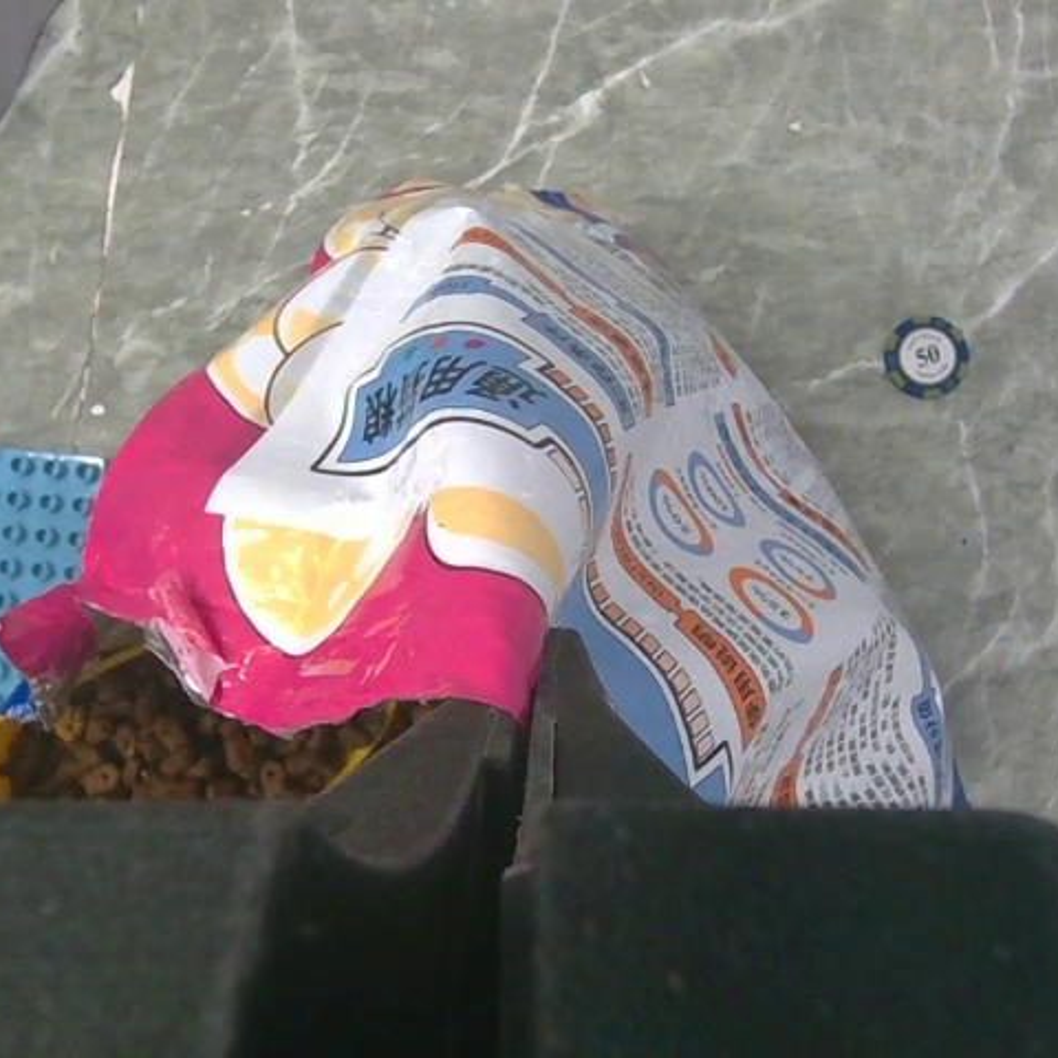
the poker chip @ [924, 353] width (m): 0.04
the poker chip @ [924, 353] depth value (m): 0.46
